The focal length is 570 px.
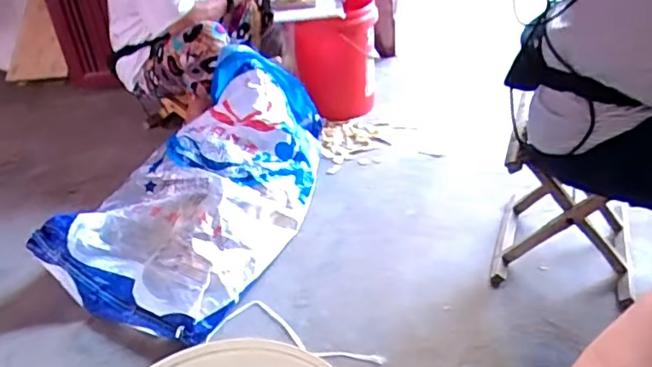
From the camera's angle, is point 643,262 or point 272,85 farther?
point 272,85

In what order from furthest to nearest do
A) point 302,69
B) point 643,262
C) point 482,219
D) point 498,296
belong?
point 302,69
point 482,219
point 643,262
point 498,296

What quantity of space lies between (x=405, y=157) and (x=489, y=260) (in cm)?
48.0

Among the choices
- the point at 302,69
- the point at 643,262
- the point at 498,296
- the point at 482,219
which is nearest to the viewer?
the point at 498,296

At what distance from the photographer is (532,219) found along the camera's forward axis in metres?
1.36

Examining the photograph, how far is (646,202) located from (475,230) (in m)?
0.50

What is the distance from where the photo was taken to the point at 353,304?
115.6cm

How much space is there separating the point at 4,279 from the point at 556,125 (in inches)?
46.44

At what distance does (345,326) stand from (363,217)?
1.209ft

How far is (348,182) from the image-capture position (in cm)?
158.2

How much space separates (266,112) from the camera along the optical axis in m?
1.44

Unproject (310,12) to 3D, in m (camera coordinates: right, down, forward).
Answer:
(-0.047, -0.509, 1.684)

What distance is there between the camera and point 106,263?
1.22 metres

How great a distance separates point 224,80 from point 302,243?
53.0 cm

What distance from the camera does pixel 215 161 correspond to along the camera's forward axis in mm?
1384

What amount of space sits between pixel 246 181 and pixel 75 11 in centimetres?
126.8

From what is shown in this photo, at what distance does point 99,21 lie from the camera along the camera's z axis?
212.9 cm

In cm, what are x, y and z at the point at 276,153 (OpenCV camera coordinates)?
(-12.4, -7.7, 143.2)

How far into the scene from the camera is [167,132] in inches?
75.28

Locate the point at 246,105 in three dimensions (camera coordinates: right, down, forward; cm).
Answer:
(-20.1, -19.7, 142.9)

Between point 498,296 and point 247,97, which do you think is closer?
point 498,296

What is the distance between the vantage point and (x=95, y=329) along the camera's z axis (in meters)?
1.16
